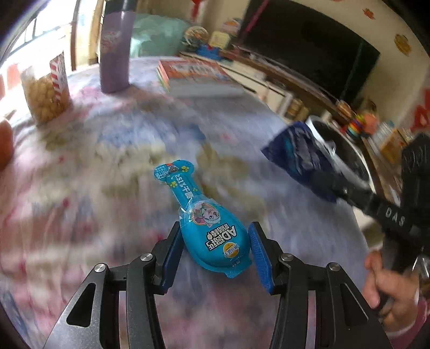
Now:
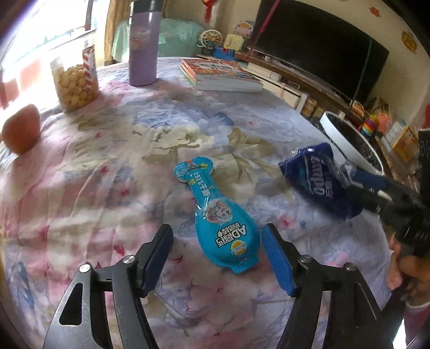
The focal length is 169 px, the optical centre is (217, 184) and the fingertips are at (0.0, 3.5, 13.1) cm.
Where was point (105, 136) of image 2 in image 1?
[69, 159]
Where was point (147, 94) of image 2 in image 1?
[116, 103]
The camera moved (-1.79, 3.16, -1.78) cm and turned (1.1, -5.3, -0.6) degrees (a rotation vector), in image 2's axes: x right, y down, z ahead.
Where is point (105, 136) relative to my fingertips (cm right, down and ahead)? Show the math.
Match in image 1: (69, 159)
Lens distortion: too large to triangulate
Depth ≈ 16.9 cm
Right of the camera ≈ -13.9 cm
Down from the camera ≈ -5.9 cm
Offset = (right, down, depth) − fingertips = (-13.9, -5.9, 16.9) − (0.0, 3.5, 13.1) = (-13.9, -9.4, 3.8) cm
Between the fingers? no
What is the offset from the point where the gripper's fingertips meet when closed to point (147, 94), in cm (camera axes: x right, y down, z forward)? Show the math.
Match in image 1: (116, 103)
Lens distortion: large, but it has little effect on this depth
Without the rotation = (116, 103) rotated by (-1.1, 5.3, 0.6) degrees = (138, 110)
Parallax in y = 110 − 94 = 16 px
Pixels from centre = 110 − 184 = -74 px
Depth = (focal length × move down − pixels from centre × move ahead) ÷ parallax = (169 × 3.16 − (-74) × (-1.78)) ÷ 16 = (534.04 − 131.72) ÷ 16 = 402.32 ÷ 16 = 25.1 cm
Right of the camera ≈ -12.6 cm
Down from the camera ≈ -16.2 cm
Offset = (right, down, depth) − fingertips = (-12.6, -16.2, 25.1) − (0.0, 3.5, 13.1) = (-12.6, -19.7, 12.0) cm
Between the fingers? no
